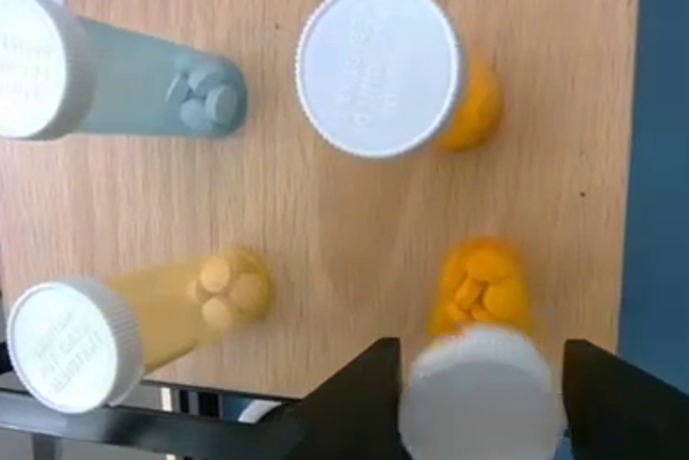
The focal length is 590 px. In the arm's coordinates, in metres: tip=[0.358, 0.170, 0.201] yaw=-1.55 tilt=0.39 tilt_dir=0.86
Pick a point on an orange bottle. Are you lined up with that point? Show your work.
Orange bottle: pixel (480, 374)
Where the gripper would land: (484, 363)
Gap right in the picture ~ 0.003 m
Gap up in the picture ~ 0.003 m
Picture right, in the arm's axes = (cos(yaw), sin(yaw)) = (cos(-1.55), sin(-1.55)) = (0.021, -1.000)
Picture up, in the arm's axes = (-sin(yaw), cos(yaw)) = (1.000, 0.021)
Move = gap right * picture right + gap up * picture up = 0.003 * (0.021, -1.000) + 0.003 * (1.000, 0.021) = (0.003, -0.003) m
Goal = tip + move = (0.358, 0.170) + (0.003, -0.003) = (0.361, 0.167) m
Length of the move = sqrt(0.003**2 + (-0.003)**2) = 0.004 m
Lined up (within 0.02 m)? 0.004 < 0.02, so yes
